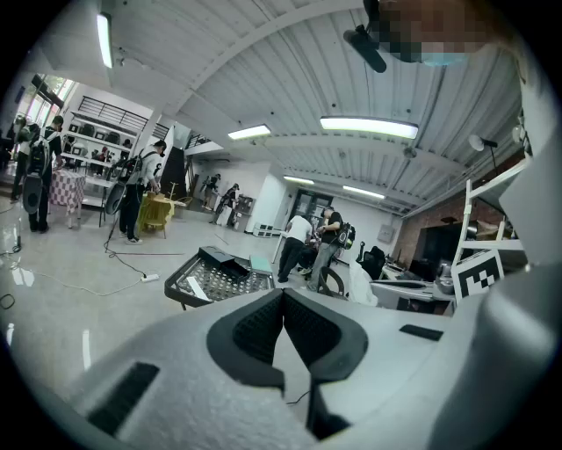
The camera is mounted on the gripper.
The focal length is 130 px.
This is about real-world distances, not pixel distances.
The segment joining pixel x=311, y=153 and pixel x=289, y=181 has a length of 2.26 meters.
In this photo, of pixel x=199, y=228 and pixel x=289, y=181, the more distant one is pixel x=289, y=181.
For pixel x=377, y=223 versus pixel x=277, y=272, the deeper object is pixel x=377, y=223.
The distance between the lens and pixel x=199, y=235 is 2.97 meters.
